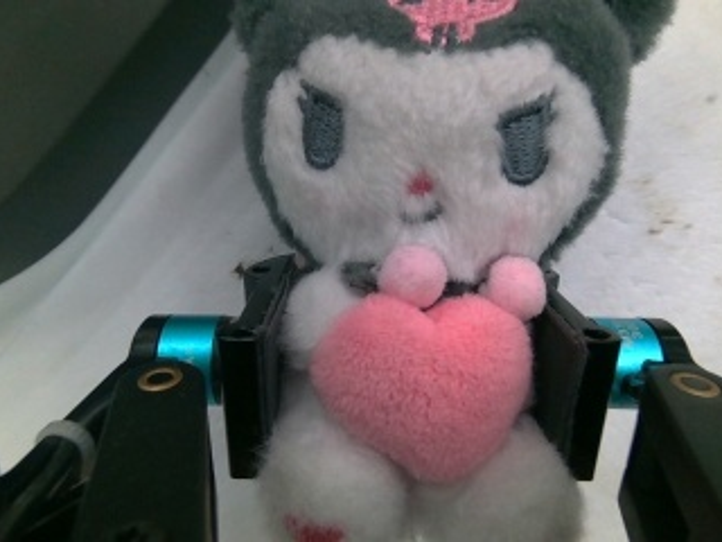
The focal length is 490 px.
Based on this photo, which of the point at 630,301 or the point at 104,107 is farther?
the point at 630,301

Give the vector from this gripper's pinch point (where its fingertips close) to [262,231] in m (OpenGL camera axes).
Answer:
(-0.033, 0.018, -0.019)

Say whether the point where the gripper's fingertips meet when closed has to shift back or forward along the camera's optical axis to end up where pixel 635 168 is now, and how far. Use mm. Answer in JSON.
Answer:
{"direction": "forward", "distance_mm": 25}

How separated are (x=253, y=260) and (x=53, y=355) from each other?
0.195 ft

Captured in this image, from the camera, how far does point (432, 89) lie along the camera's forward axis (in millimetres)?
56

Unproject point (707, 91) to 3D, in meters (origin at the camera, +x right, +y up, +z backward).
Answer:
(0.099, 0.051, -0.142)

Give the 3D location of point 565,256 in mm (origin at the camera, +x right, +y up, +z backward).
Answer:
(56, 4, -136)

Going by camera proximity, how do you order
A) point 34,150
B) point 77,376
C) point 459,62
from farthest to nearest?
point 77,376
point 34,150
point 459,62

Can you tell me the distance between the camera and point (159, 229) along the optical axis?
132 mm

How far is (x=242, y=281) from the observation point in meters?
0.132

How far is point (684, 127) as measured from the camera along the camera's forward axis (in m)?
0.141

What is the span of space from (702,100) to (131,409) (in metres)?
0.164

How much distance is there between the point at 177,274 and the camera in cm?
13.1

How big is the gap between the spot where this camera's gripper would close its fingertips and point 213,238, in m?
0.053

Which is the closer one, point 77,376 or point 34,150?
point 34,150

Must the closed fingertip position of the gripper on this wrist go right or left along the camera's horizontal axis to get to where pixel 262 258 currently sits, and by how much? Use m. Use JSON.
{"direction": "left", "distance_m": 0.033}

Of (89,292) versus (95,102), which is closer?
(95,102)

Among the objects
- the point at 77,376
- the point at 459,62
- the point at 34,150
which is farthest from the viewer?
the point at 77,376

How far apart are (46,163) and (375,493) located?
0.328ft

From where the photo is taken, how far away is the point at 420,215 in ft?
0.206

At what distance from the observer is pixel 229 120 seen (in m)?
0.135

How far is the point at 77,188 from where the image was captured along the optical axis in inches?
4.72

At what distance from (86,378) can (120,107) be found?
71 millimetres

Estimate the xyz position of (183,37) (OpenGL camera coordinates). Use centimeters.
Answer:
(-4.4, 5.8, -12.0)

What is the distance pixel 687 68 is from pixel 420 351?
0.452 ft

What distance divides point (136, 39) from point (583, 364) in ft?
0.363

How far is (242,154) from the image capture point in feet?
0.442
